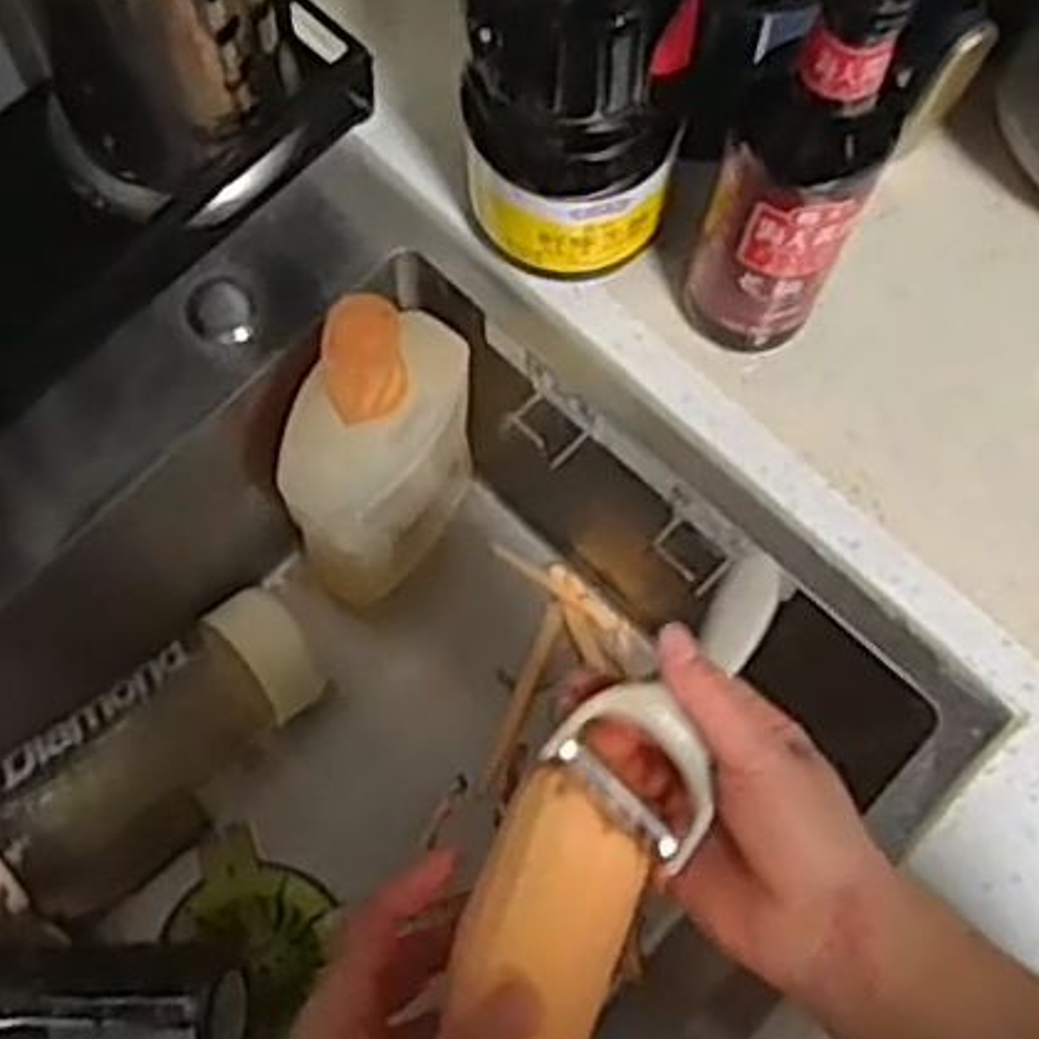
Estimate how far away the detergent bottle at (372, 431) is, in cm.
71.5
